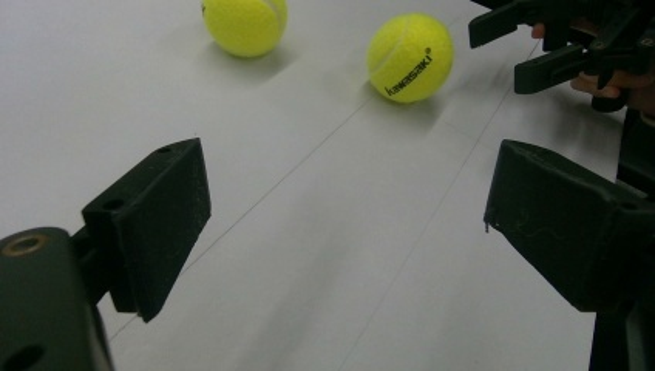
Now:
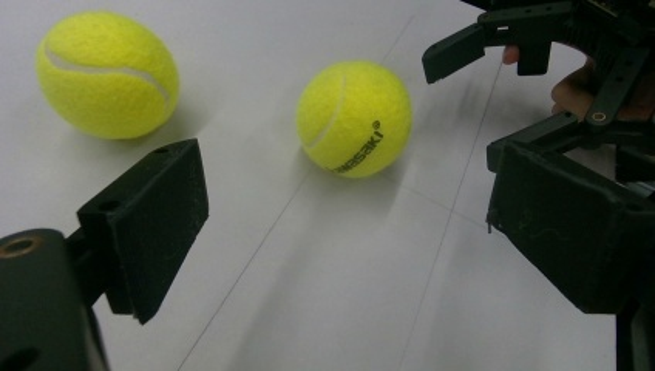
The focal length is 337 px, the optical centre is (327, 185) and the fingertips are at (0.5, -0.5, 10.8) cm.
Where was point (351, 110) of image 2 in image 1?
[411, 38]
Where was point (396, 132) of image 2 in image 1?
[441, 59]
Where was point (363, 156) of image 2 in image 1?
[416, 75]
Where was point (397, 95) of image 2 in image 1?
[444, 34]
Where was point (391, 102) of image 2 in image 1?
[440, 38]
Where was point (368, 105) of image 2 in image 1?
[423, 37]
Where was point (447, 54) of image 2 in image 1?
[488, 25]
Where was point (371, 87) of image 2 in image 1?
[426, 26]
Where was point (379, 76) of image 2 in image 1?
[432, 20]
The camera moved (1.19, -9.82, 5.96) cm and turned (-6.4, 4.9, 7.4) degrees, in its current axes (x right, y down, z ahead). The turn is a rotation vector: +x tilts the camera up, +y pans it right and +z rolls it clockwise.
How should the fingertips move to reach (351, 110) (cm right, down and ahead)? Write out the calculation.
In image 1: (411, 38)
Lens distortion: small
Without the rotation = (411, 38) rotated by (6.4, -4.9, -7.4) degrees = (362, -15)
Disparity in y = -15 - 110 = -125 px
Pixels from centre = -15 - 185 = -200 px
Depth = (focal length * move down - pixels from centre * move ahead) / disparity = (337 * (-9.82) - (-200) * 5.96) / (-125) = (-3309.34 - (-1192)) / (-125) = -2117.34 / (-125) = 16.9 cm
Right of the camera = (x - centre x) * depth / focal length = (351 - 327) * 16.9 / 337 = 1.2 cm
Down from the camera = (y - centre y) * depth / focal length = (110 - 185) * 16.9 / 337 = -3.8 cm
Offset = (right, down, depth) - fingertips = (1.2, -3.8, 16.9) - (0.5, -0.5, 10.8) = (0.7, -3.3, 6.1) cm
Is that point where the fingertips would close? no
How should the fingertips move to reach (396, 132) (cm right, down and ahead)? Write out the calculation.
In image 1: (441, 59)
Lens distortion: small
Without the rotation = (441, 59) rotated by (6.4, -4.9, -7.4) degrees = (395, 5)
Disparity in y = 5 - 132 = -127 px
Pixels from centre = 5 - 185 = -180 px
Depth = (focal length * move down - pixels from centre * move ahead) / disparity = (337 * (-9.82) - (-180) * 5.96) / (-127) = (-3309.34 - (-1072.8)) / (-127) = -2236.54 / (-127) = 17.6 cm
Right of the camera = (x - centre x) * depth / focal length = (396 - 327) * 17.6 / 337 = 3.6 cm
Down from the camera = (y - centre y) * depth / focal length = (132 - 185) * 17.6 / 337 = -2.8 cm
Offset = (right, down, depth) - fingertips = (3.6, -2.8, 17.6) - (0.5, -0.5, 10.8) = (3.1, -2.3, 6.8) cm
Is that point where the fingertips would close? no
